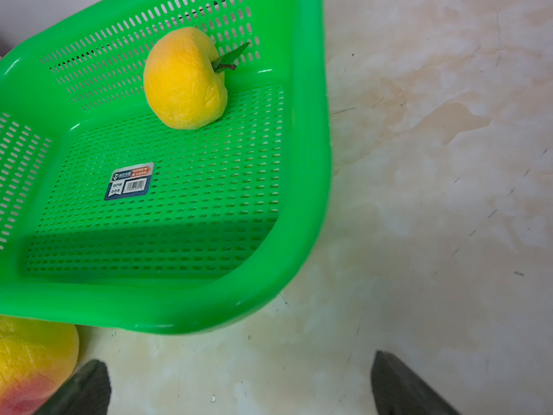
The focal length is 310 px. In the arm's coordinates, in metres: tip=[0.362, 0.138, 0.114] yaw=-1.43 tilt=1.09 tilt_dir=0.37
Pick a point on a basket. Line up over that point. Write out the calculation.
Basket: at (97, 311)
Going straight down, the gripper lands at: (311, 394)
Offset right in the image ≈ -0.069 m
Offset up in the image ≈ 0.025 m
Image right, in the arm's axes = (cos(yaw), sin(yaw)) = (cos(-1.43), sin(-1.43)) = (0.140, -0.990)
Image up, in the arm's axes = (-sin(yaw), cos(yaw)) = (0.990, 0.140)
Move = offset right × image right + offset up × image up = -0.069 × (0.140, -0.990) + 0.025 × (0.990, 0.140) = (0.015, 0.072) m
Target = tip + move = (0.362, 0.138) + (0.015, 0.072) = (0.377, 0.210) m
Length of the move = √(0.015² + 0.072²) = 0.074 m
Lined up already (within 0.02 m)? 0.074 ≥ 0.02, so no
